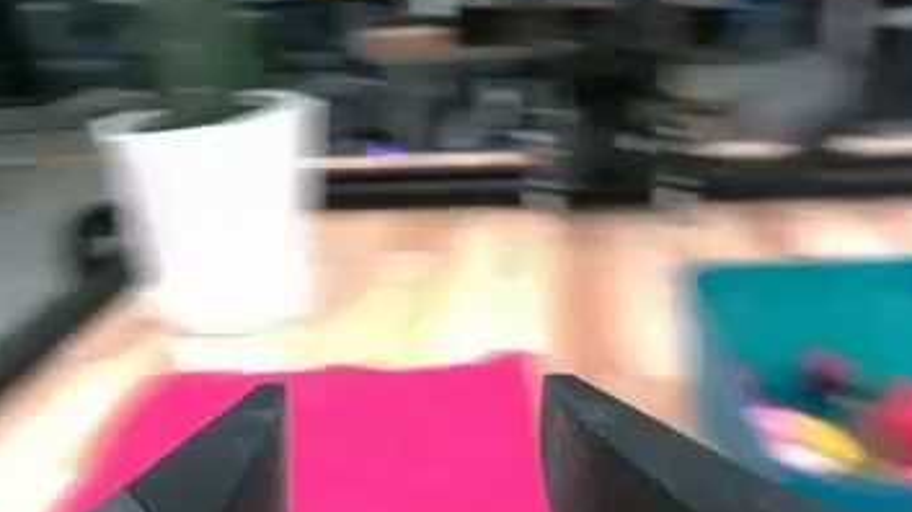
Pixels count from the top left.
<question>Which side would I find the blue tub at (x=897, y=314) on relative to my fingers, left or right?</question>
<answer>right</answer>
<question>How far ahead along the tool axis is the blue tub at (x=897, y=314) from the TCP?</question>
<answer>around 11.3 in</answer>
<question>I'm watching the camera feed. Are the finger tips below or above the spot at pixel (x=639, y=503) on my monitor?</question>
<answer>above</answer>
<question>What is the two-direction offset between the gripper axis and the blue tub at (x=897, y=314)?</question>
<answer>10.7 in to the right; 4.2 in down</answer>
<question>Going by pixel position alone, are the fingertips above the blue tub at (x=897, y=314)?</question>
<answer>no</answer>
